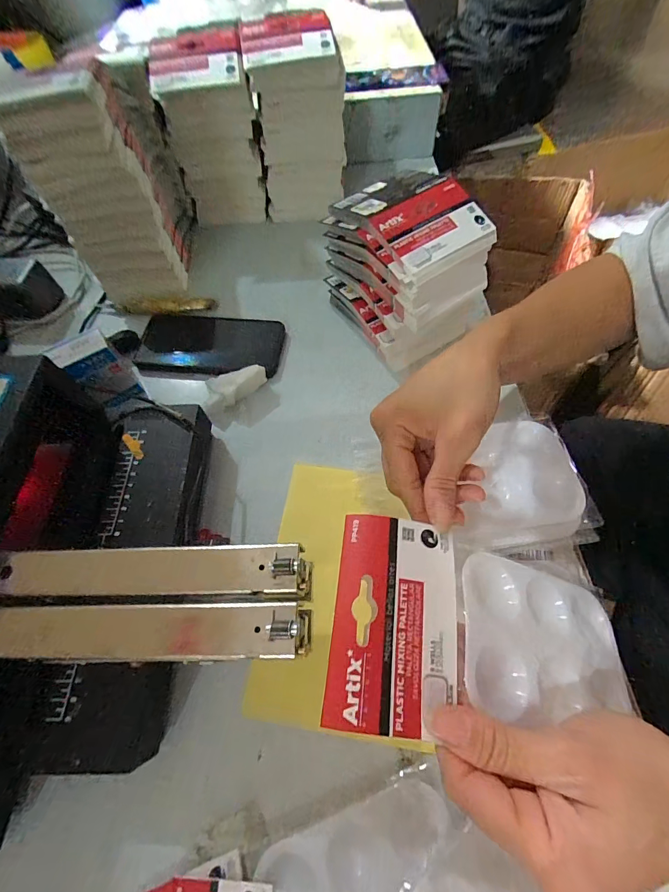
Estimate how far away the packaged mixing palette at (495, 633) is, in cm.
20.0
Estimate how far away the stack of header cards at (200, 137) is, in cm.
47.0
